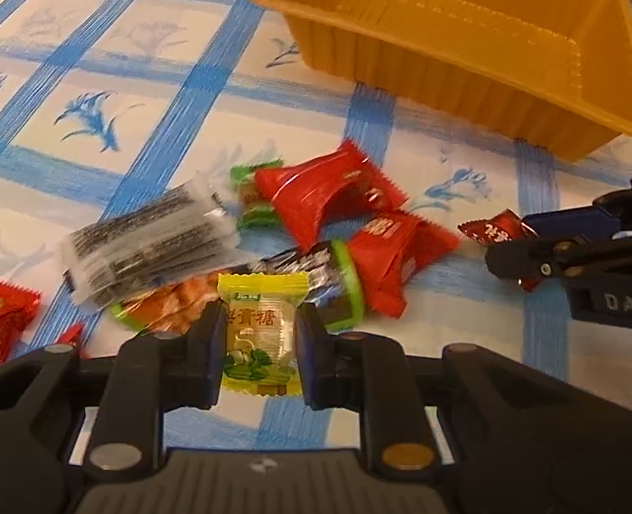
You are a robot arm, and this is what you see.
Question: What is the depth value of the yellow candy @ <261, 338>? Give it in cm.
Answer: 15.2 centimeters

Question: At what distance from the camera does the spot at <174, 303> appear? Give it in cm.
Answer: 21.4 centimeters

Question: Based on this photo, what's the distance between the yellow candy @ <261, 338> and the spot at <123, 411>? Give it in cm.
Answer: 8.2 centimeters

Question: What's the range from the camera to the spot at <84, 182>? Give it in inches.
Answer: 10.6 inches

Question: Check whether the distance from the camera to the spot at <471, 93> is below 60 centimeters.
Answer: Yes

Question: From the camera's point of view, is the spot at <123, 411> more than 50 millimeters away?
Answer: Yes

